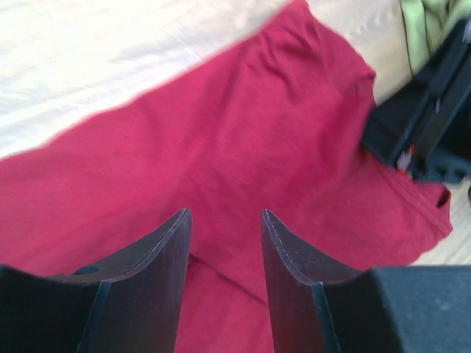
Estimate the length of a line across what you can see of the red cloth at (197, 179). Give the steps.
Real size ≈ 18.6 cm
Edge pixels: (150, 92), (265, 302)
Size in the image = √((265 - 150)² + (302 - 92)²) = 239 px
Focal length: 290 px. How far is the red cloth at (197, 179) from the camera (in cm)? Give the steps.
Distance = focal length × real size / size in the image = 290 × 18.6 / 239 = 22.6 cm
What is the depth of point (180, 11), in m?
0.249
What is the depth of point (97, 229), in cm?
19.5
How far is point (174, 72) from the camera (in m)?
0.238
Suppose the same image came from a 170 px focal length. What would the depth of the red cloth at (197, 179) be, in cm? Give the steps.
Distance = focal length × real size / size in the image = 170 × 18.6 / 239 = 13.2 cm
